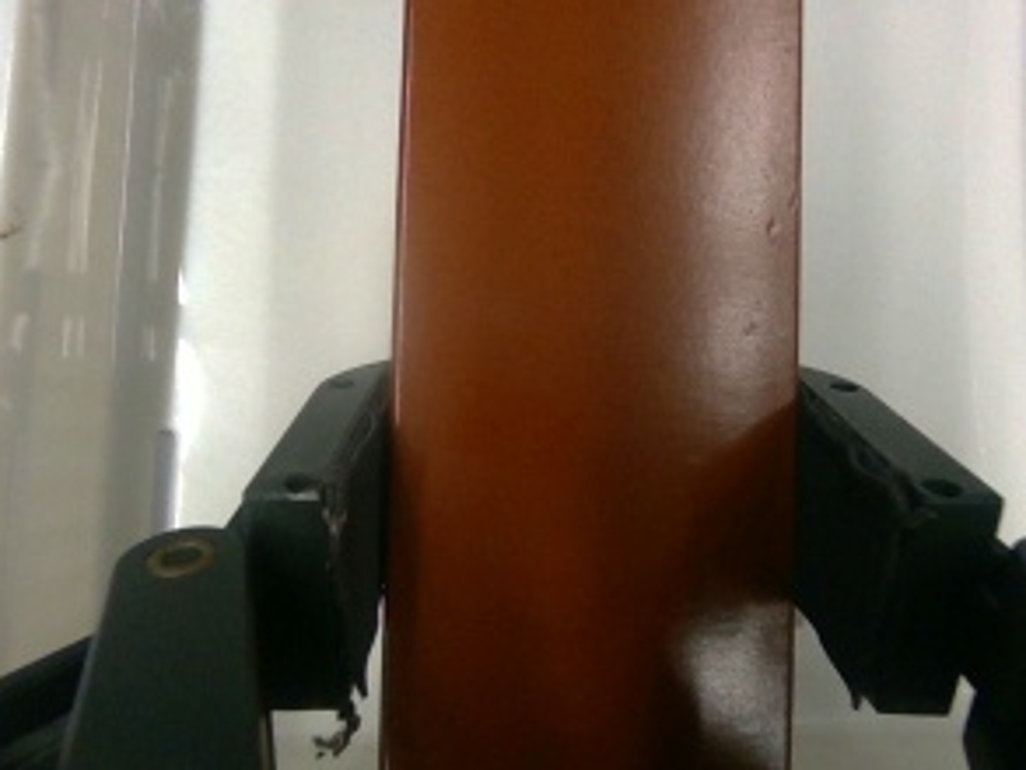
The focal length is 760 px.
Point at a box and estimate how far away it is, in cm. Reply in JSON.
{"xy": [590, 194], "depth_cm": 7.8}
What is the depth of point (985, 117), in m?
0.160
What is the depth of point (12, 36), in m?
0.103
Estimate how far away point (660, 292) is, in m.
0.078
